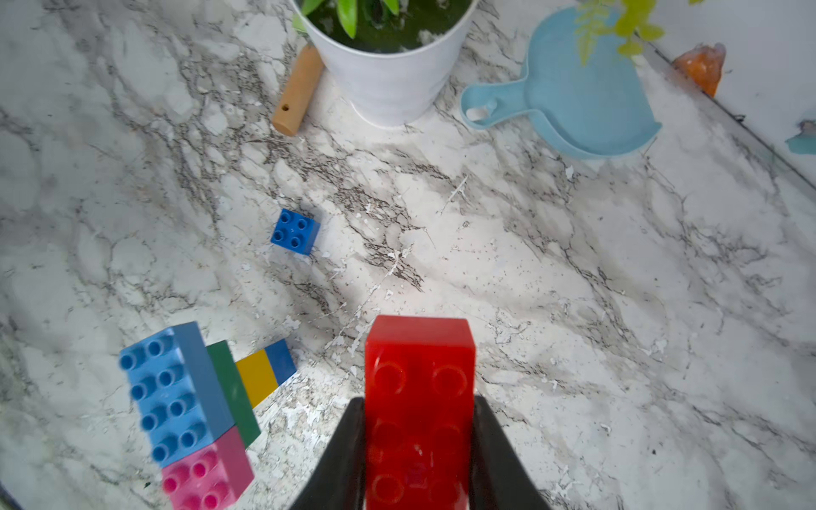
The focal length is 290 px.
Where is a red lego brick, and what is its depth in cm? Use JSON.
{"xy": [420, 351], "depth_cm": 7.8}
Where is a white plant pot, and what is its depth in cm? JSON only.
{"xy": [392, 86], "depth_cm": 20.0}
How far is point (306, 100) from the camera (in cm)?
27.1
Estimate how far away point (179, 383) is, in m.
0.155
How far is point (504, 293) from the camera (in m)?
0.278
